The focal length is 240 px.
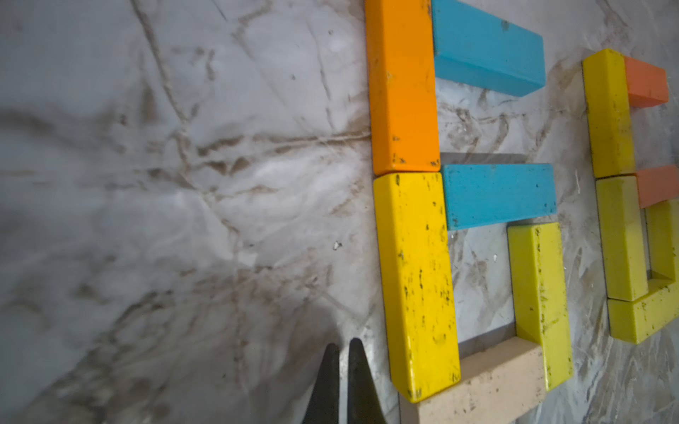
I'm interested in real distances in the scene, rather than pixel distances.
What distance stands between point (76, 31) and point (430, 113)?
0.420 ft

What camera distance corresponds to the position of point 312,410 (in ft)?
0.213

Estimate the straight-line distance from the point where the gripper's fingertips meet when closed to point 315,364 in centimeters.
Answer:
1.0

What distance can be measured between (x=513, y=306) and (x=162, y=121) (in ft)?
0.655

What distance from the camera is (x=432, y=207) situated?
10.7cm

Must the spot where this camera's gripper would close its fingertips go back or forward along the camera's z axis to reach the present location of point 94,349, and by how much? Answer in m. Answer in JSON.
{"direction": "back", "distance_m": 0.024}

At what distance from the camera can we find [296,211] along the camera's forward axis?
0.097m

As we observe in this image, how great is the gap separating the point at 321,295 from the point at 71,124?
9.7 centimetres

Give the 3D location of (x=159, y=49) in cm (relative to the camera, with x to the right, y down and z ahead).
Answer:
(-6.0, -5.5, 8.1)

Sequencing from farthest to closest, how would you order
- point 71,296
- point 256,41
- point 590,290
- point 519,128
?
point 590,290, point 519,128, point 256,41, point 71,296

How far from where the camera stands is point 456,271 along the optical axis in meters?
0.130

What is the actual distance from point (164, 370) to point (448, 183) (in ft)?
0.422

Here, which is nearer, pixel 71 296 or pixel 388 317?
pixel 71 296

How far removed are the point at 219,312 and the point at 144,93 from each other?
0.243 feet

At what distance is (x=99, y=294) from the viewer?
7.3 cm

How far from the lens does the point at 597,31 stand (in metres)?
0.206

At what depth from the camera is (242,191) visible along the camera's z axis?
0.090m

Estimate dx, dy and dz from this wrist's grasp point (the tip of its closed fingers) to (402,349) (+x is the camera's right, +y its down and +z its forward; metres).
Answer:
(0.028, 0.000, 0.004)

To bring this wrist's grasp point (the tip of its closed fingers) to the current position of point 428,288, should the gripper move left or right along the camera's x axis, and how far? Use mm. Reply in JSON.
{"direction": "right", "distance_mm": 40}

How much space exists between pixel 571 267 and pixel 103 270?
10.47 inches

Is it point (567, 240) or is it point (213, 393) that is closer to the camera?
point (213, 393)

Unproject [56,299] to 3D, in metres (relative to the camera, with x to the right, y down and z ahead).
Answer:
(-0.081, 0.021, 0.069)

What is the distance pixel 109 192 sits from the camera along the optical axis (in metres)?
0.074

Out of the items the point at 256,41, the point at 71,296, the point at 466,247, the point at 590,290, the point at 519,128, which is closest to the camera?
the point at 71,296

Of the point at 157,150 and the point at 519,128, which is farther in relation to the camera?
the point at 519,128

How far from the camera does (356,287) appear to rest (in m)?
0.106

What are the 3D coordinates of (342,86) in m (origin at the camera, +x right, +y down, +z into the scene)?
(0.003, -0.057, 0.108)
